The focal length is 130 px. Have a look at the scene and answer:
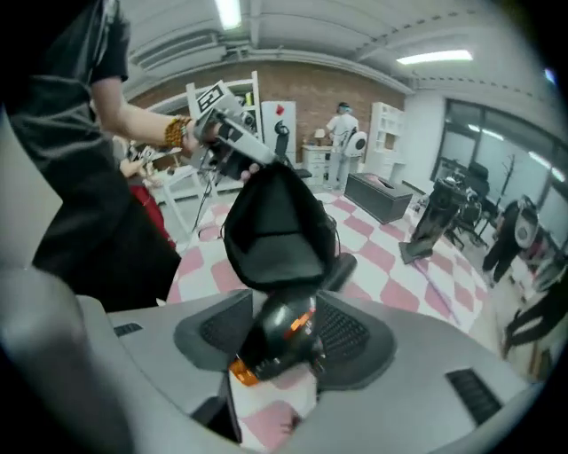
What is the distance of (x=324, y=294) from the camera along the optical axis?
0.323ft

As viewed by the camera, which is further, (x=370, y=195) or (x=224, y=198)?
(x=224, y=198)

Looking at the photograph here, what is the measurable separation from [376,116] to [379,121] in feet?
0.45

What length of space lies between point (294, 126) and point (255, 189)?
2402 mm

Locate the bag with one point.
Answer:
(276, 223)

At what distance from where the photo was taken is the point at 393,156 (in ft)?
7.91

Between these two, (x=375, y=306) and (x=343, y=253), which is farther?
(x=343, y=253)

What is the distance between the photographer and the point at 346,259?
21.5cm

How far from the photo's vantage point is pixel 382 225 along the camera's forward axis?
0.35 metres

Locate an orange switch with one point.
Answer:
[302,321]

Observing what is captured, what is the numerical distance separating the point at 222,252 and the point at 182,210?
246.0 cm

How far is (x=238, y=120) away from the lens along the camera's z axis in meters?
0.19

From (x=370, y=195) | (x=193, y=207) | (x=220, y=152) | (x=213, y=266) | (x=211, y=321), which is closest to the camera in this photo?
(x=211, y=321)

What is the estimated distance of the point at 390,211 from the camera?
327 mm

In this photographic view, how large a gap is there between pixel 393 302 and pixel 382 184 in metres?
0.34

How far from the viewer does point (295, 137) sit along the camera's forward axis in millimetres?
2594

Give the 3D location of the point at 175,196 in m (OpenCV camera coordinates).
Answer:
(-2.213, -0.595, 2.308)

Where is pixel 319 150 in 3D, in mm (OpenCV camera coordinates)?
(723, -1456, 2361)

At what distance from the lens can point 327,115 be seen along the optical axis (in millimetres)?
2377
